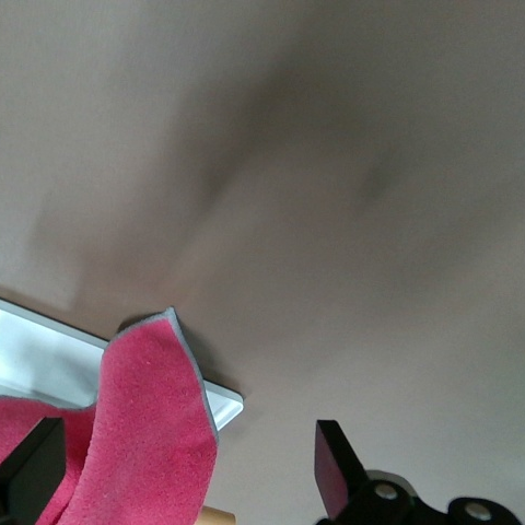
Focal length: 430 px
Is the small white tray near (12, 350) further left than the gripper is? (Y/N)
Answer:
Y
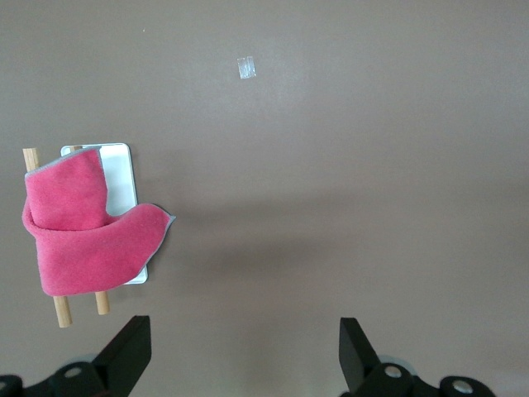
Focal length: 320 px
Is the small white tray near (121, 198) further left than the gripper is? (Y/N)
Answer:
Y
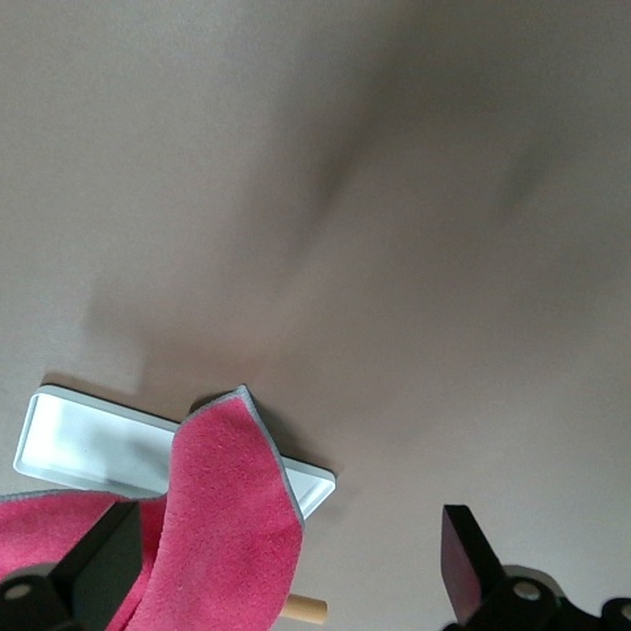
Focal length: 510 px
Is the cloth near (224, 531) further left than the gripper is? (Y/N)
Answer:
Y
